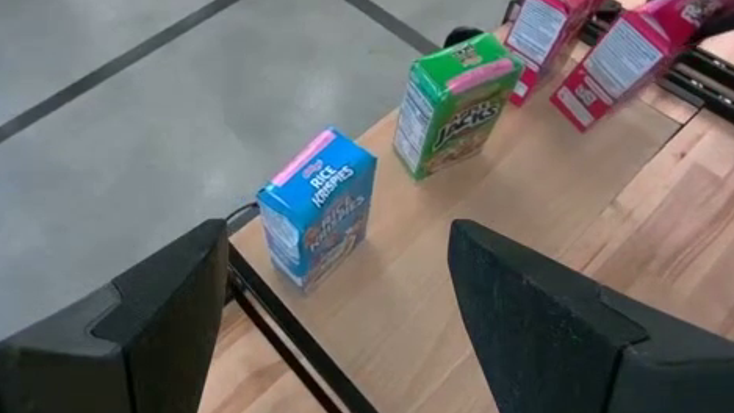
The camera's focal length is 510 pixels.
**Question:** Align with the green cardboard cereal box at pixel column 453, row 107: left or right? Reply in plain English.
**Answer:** Relative to the end effector, the green cardboard cereal box at pixel column 453, row 107 falls on the right.

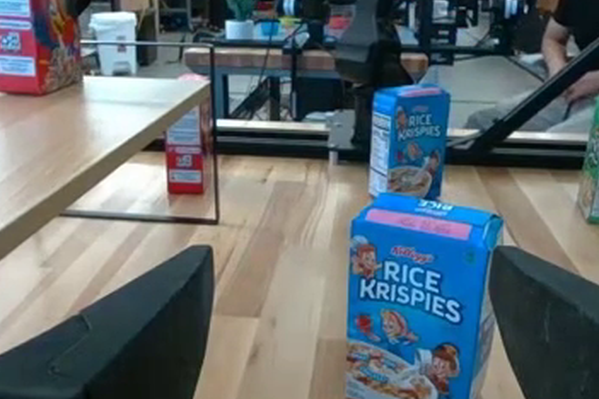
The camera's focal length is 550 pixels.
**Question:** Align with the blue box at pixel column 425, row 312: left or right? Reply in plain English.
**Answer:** Relative to the end effector, the blue box at pixel column 425, row 312 falls on the right.

